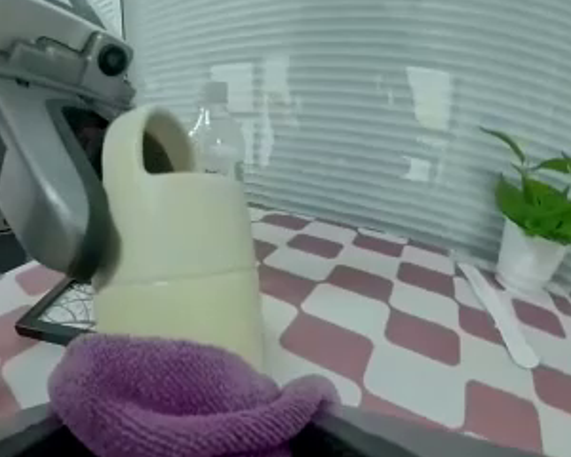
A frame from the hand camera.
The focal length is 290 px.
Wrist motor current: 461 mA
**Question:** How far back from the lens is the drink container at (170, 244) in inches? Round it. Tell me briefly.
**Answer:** The drink container at (170, 244) appears at a camera distance of 3in.

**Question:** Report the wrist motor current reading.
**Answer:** 461 mA

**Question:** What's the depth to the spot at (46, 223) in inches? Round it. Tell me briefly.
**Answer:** The z-distance from the camera to the spot at (46, 223) is 2in.

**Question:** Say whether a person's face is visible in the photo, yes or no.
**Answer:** No

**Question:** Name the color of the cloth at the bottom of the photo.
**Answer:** Purple

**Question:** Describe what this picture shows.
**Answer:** A cream-colored object with a looped handle stands behind a purple cloth on a pink-and-white checkered surface, with a grey robotic part on the left, a clear bottle, a white utensil and a potted green plant in front of a wall of horizontal slats.

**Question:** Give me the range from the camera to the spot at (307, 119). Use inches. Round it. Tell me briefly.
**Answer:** The spot at (307, 119) appears at a camera distance of 23in.

